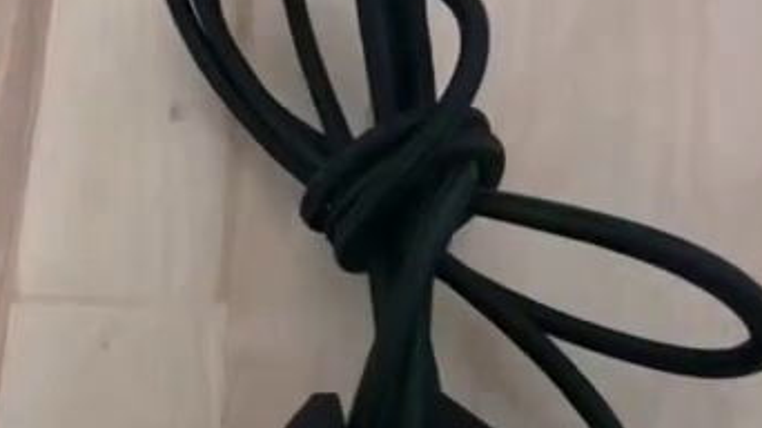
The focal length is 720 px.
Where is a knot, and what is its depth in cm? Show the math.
Location: (373, 190)
Opposite edges: (322, 231), (488, 123)
Size in the image = √((488 - 322)² + (231 - 123)²) = 198 px
Actual size ≈ 2.9 cm
Distance = focal length × actual size / size in the image = 720 × 2.9 / 198 = 10.5 cm
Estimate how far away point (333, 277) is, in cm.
14.7
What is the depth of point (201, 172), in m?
0.156
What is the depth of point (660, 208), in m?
0.140
